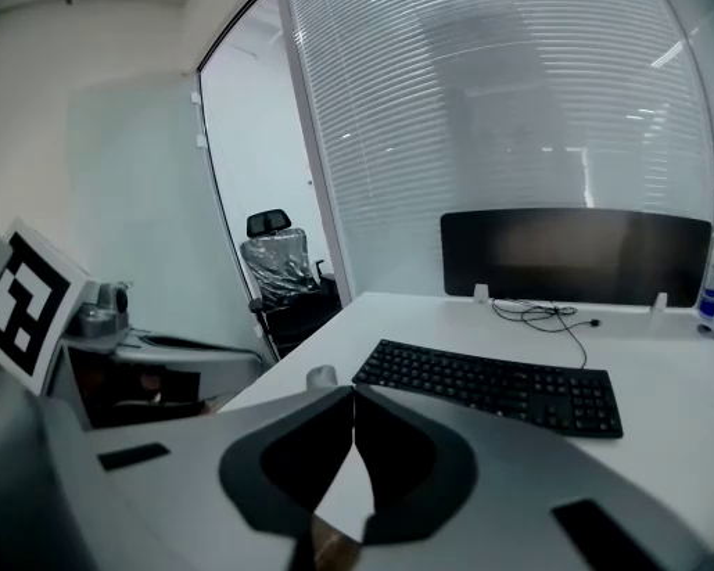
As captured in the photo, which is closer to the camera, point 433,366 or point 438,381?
point 438,381

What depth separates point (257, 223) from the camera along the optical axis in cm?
148.0

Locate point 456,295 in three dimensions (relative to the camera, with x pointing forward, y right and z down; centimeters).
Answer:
(58.1, 29.3, 3.1)

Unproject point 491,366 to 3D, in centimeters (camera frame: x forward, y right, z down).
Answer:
(31.3, 23.2, 13.9)

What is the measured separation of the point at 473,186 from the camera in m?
0.478

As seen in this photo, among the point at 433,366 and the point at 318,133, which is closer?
the point at 433,366

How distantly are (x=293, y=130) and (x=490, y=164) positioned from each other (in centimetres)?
228.8

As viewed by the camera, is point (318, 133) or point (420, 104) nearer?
point (420, 104)

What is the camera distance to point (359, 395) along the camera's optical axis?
9.7 centimetres

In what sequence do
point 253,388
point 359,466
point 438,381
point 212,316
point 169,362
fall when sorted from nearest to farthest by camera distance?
point 169,362 < point 359,466 < point 438,381 < point 253,388 < point 212,316

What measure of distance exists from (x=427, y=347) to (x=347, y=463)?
0.920ft

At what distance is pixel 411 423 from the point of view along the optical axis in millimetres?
64

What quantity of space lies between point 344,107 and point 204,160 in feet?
3.668

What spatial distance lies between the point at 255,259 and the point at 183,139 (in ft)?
3.213

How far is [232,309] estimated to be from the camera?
137.7 cm

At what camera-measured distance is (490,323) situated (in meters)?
0.453

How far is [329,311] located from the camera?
143.6 centimetres

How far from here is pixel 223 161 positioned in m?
1.350

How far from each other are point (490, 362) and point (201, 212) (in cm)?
160.9

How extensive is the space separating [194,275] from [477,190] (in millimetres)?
1548

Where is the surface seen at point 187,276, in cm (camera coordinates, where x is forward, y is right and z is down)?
(112.6, -109.3, -5.7)

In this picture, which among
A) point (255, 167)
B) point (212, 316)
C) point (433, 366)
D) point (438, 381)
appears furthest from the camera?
point (255, 167)

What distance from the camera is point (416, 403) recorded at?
7.8 cm
